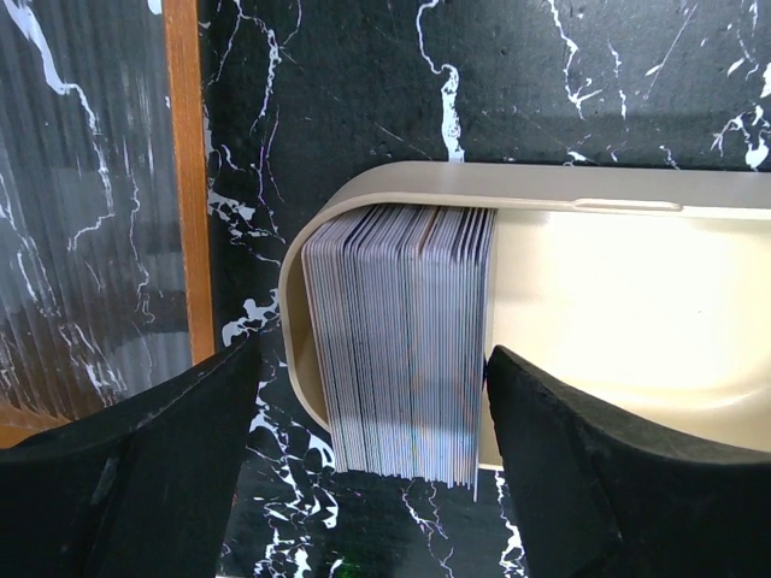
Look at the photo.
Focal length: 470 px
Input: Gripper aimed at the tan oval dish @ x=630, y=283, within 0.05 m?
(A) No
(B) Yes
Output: A
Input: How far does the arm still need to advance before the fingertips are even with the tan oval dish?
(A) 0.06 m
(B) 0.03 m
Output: B
